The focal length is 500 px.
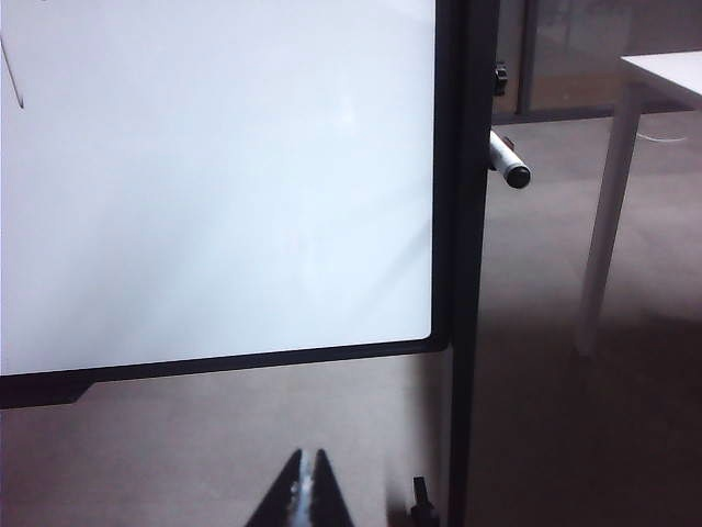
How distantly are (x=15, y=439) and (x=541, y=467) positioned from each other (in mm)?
1330

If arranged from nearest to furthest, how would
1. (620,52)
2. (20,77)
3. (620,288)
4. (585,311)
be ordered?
(20,77) → (585,311) → (620,288) → (620,52)

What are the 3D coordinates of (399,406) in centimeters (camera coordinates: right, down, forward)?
(11.0, 37.5, 129.2)

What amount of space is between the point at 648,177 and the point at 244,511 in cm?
225.2

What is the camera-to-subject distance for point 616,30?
9.341 ft

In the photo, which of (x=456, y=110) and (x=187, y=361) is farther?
(x=187, y=361)

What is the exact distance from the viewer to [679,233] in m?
1.905

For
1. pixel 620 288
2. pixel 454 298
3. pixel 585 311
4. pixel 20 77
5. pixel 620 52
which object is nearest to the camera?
pixel 20 77

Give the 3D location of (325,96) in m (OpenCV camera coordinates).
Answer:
(-0.022, -0.114, 0.343)

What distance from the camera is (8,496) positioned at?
1.171m

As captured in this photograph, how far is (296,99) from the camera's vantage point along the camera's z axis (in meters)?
0.343

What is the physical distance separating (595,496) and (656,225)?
1.311 meters

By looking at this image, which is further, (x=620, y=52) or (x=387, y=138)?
(x=620, y=52)

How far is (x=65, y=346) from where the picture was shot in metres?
0.437

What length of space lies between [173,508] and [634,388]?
1151 mm

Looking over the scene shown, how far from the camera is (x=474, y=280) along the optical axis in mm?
413

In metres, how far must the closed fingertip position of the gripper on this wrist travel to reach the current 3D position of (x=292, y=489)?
0.012

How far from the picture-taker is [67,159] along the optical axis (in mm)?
353

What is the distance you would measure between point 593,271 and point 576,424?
397mm

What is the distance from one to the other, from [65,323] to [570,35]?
3157 millimetres

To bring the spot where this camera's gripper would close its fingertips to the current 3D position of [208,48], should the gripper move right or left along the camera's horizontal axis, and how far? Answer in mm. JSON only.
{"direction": "left", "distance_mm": 86}

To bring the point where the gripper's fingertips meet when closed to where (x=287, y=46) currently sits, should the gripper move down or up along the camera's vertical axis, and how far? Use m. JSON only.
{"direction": "up", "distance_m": 0.177}

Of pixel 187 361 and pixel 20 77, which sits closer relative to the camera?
pixel 20 77

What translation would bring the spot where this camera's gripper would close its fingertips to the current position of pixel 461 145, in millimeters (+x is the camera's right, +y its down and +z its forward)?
(82, -119, 256)

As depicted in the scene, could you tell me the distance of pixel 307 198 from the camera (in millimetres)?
383

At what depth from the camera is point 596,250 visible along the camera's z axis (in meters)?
1.306

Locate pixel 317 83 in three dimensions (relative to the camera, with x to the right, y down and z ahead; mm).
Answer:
(-27, -121, 339)
